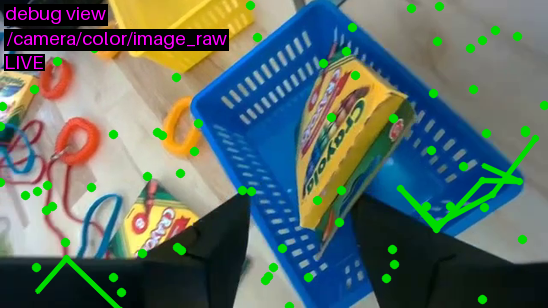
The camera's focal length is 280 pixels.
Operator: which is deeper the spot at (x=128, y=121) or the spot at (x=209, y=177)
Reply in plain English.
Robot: The spot at (x=128, y=121) is more distant.
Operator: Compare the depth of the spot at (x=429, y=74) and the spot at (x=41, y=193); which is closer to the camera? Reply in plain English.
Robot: The spot at (x=429, y=74), it seems.
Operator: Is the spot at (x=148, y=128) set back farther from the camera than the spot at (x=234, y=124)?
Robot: yes
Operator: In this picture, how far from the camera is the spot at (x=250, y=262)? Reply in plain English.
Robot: Approximately 20.6 centimeters.
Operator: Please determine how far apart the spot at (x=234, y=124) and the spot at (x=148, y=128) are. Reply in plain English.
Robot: The distance is about 10.9 centimeters.
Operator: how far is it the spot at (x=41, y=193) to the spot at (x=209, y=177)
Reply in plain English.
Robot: They're about 20.6 centimeters apart.
